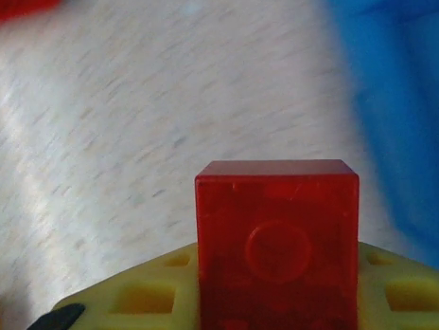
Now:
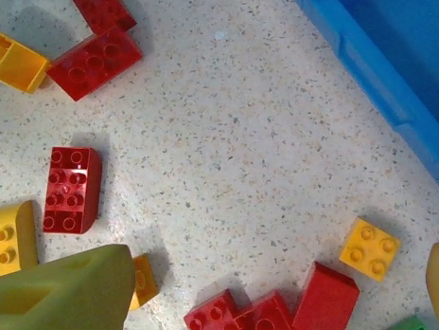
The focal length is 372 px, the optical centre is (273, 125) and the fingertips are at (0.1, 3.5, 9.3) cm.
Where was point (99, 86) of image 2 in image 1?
out of view
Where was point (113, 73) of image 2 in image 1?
[7, 14]
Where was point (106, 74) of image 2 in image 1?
out of view
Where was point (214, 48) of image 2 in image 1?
[176, 25]
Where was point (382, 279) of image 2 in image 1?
out of view
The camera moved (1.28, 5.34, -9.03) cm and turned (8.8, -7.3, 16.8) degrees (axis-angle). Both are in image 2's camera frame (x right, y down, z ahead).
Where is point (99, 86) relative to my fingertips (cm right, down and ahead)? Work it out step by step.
In image 1: out of view, so can't triangulate
Depth ≈ 29.3 cm
Right of the camera = (x − centre x) × depth / focal length = (99 − 273) × 29.3 / 372 = -13.7 cm
Down from the camera = (y − centre y) × depth / focal length = (86 − 125) × 29.3 / 372 = -3.1 cm
From the fingertips = (right, down, depth) − fingertips = (-13.7, -3.1, 29.3) − (0.1, 3.5, 9.3) = (-13.8, -6.6, 20.0) cm
If I closed now, would that point be between the fingertips? no
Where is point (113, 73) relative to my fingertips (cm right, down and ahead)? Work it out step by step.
In image 1: (7, 14)
Lens distortion: small
Corrected for the turn = (7, 14) rotated by (-8.8, 7.3, -16.8) degrees = (66, 146)
Disparity in y = 146 − 73 = 73 px
Pixels from centre = 146 − 125 = 21 px
Depth = (focal length × move down − pixels from centre × move ahead) / disparity = (372 × 5.34 − 21 × (-9.03)) / 73 = (1986.48 − (-189.63)) / 73 = 2176.11 / 73 = 29.8 cm
Right of the camera = (x − centre x) × depth / focal length = (113 − 273) × 29.8 / 372 = -12.8 cm
Down from the camera = (y − centre y) × depth / focal length = (73 − 125) × 29.8 / 372 = -4.2 cm
From the fingertips = (right, down, depth) − fingertips = (-12.8, -4.2, 29.8) − (0.1, 3.5, 9.3) = (-12.9, -7.7, 20.5) cm
If I closed now, would that point be between the fingertips? no
